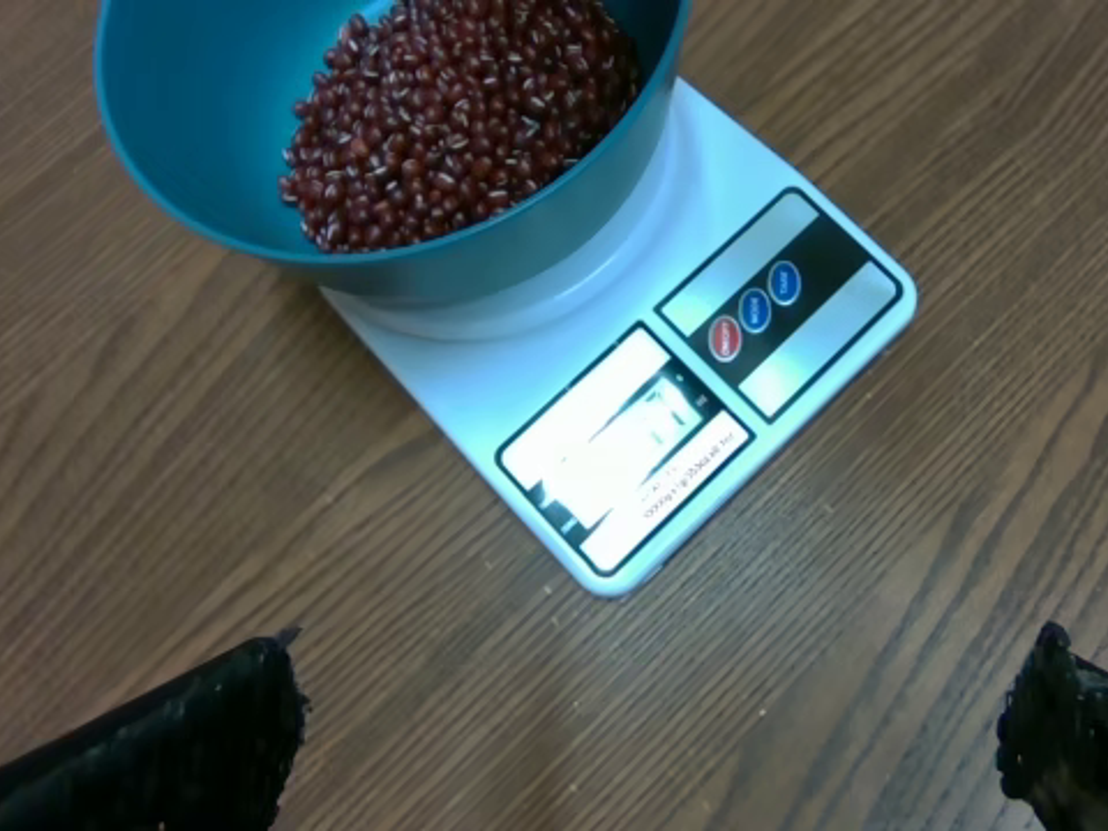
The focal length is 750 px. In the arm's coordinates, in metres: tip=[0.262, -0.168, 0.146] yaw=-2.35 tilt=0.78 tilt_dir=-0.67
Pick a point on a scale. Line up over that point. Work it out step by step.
Scale: at (622, 382)
Going straight down, the gripper lands at: (711, 673)
Gap right in the image ≈ -0.028 m
Gap up in the image ≈ 0.091 m
Image right, in the arm's axes = (cos(yaw), sin(yaw)) = (cos(-2.35), sin(-2.35)) = (-0.703, -0.711)
Image up, in the arm's axes = (-sin(yaw), cos(yaw)) = (0.711, -0.703)
Move = gap right × image right + gap up × image up = -0.028 × (-0.703, -0.711) + 0.091 × (0.711, -0.703) = (0.084, -0.044) m
Goal = tip + move = (0.262, -0.168) + (0.084, -0.044) = (0.346, -0.212) m
Distance to move = √(0.084² + (-0.044)²) = 0.095 m
Lined up already (within 0.02 m)? 0.095 ≥ 0.02, so no
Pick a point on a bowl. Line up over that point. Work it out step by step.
Bowl: at (206, 61)
Going straight down, the gripper lands at: (711, 673)
Gap right in the image ≈ -0.154 m
Gap up in the image ≈ 0.180 m
Image right, in the arm's axes = (cos(yaw), sin(yaw)) = (cos(-2.35), sin(-2.35)) = (-0.703, -0.711)
Image up, in the arm's axes = (-sin(yaw), cos(yaw)) = (0.711, -0.703)
Move = gap right × image right + gap up × image up = -0.154 × (-0.703, -0.711) + 0.180 × (0.711, -0.703) = (0.236, -0.017) m
Goal = tip + move = (0.262, -0.168) + (0.236, -0.017) = (0.498, -0.185) m
Distance to move = √(0.236² + (-0.017)²) = 0.237 m
Lined up already (within 0.02 m)? 0.237 ≥ 0.02, so no
